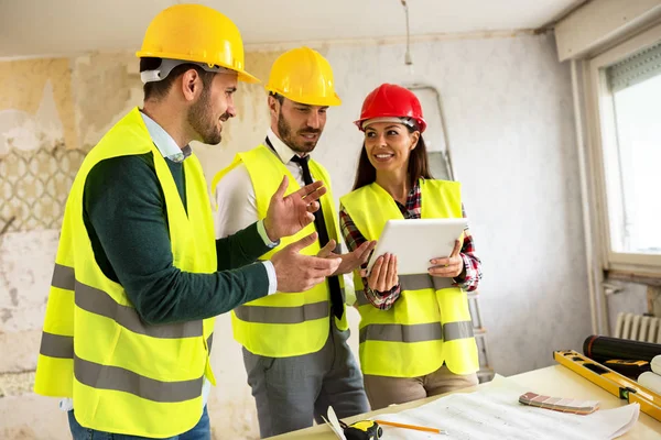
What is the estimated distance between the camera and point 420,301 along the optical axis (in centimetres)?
187

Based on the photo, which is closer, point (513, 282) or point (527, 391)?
point (527, 391)

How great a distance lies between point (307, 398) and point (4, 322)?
3042mm

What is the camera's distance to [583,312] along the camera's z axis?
416cm

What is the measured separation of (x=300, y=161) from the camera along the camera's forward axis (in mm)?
2111

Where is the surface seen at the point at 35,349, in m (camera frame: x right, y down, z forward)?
(-2.14, 0.94, 3.87)

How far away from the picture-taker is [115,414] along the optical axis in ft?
3.95

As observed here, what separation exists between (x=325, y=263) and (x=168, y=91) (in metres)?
0.61

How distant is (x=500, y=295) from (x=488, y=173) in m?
0.95

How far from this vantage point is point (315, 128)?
2109 mm

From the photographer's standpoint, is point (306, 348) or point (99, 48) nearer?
point (306, 348)

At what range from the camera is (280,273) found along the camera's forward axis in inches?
53.3

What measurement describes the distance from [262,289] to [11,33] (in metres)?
3.22

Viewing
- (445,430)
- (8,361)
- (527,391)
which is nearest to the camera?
(445,430)

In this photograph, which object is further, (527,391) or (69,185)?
(69,185)

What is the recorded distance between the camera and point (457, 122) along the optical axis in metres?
4.05

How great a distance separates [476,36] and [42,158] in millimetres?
3371

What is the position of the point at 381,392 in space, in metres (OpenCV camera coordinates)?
(0.17, 0.59, 1.80)

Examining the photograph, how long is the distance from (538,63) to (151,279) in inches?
150

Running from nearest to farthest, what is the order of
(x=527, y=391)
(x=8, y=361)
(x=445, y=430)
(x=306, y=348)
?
(x=445, y=430)
(x=527, y=391)
(x=306, y=348)
(x=8, y=361)

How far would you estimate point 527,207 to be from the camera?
413 cm

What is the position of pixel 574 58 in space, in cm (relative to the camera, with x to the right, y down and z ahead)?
(185, -122, 404)

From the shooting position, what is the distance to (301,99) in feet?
6.88
